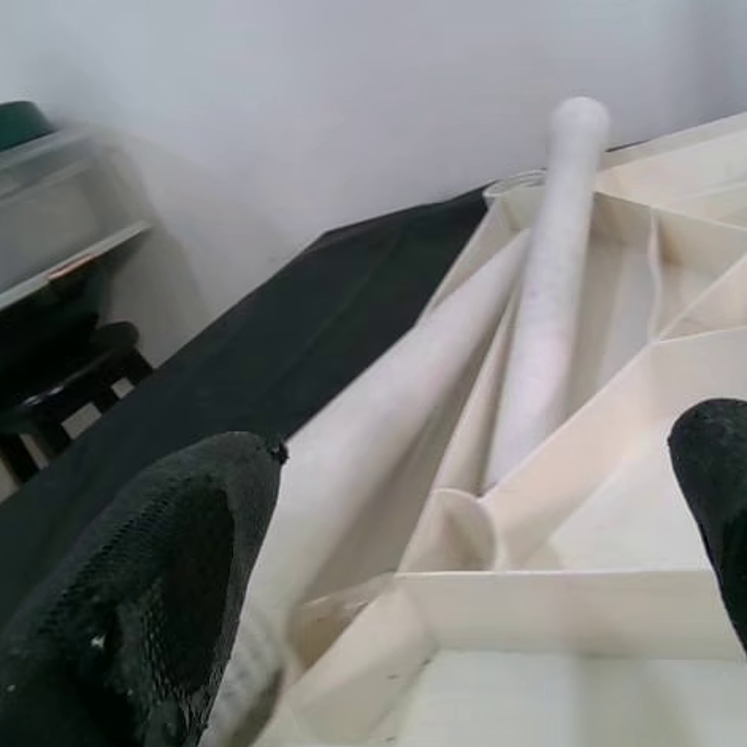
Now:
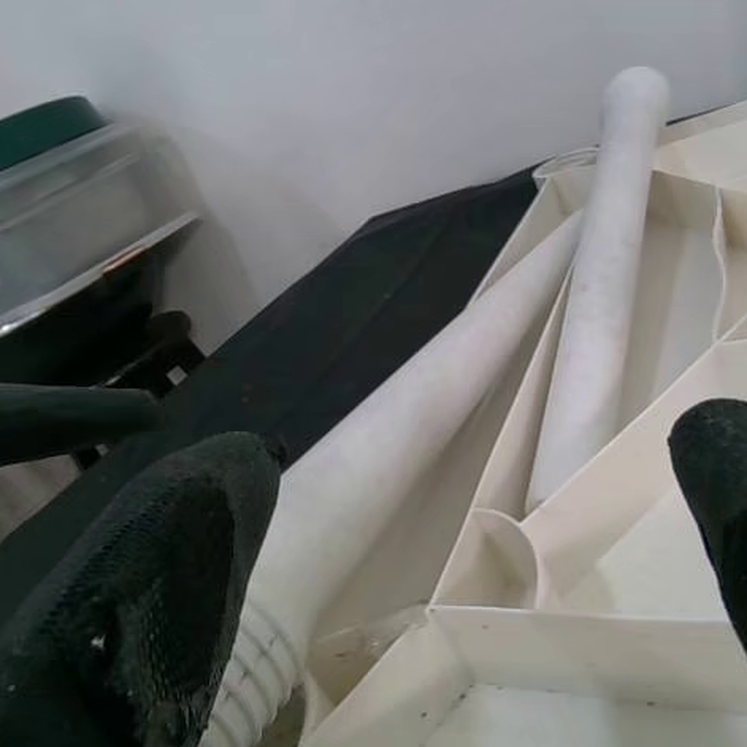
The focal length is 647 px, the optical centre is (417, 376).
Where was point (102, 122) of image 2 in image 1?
[50, 129]
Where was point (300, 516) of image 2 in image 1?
hidden
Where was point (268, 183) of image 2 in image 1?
[221, 195]
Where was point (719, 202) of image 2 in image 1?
[654, 221]
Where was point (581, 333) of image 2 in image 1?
[531, 335]
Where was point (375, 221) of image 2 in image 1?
[328, 235]
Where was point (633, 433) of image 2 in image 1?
[580, 422]
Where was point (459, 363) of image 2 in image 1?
[419, 362]
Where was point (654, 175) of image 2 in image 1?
[596, 196]
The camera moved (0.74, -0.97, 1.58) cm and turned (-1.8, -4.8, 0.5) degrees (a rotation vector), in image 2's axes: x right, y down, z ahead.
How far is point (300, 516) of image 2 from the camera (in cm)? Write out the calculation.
Match in image 1: hidden, so can't triangulate
Estimated depth ≈ 18.3 cm
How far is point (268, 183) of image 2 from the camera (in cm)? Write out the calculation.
Match in image 1: (221, 195)
Lens distortion: small
With the camera's turn undone = (221, 195) rotated by (1.8, 4.8, -0.5) degrees = (276, 179)
Shift in x = 276 - 268 = 8 px, too small to triangulate
Estimated depth ≈ 83.6 cm
